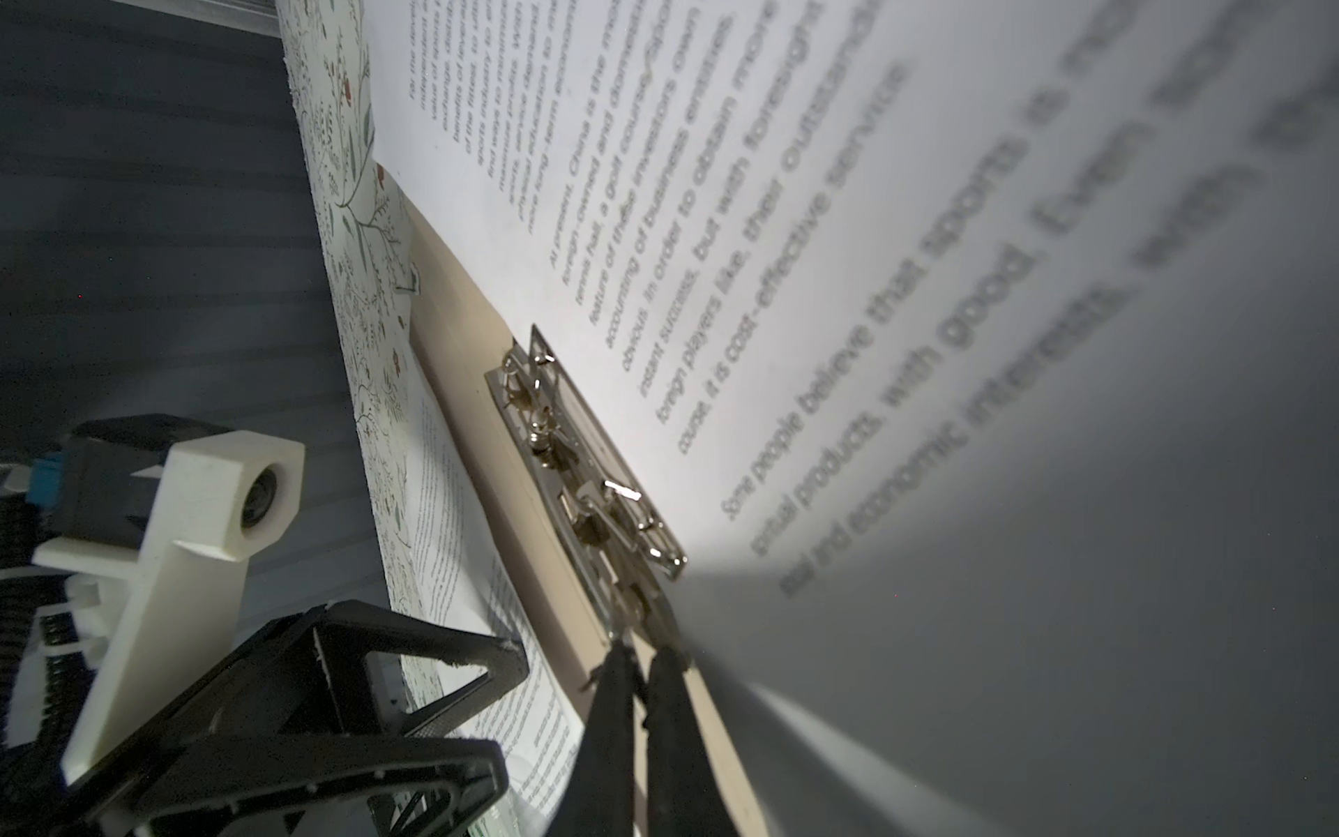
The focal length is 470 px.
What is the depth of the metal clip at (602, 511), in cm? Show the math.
Real size ≈ 8.5 cm
Endpoints: (516, 345), (674, 648)
Apparent size = √((674 - 516)² + (648 - 345)²) = 342 px
Depth = focal length × real size / apparent size = 470 × 8.5 / 342 = 11.7 cm
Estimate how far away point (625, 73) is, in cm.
7.8
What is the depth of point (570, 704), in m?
0.154
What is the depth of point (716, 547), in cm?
8.7
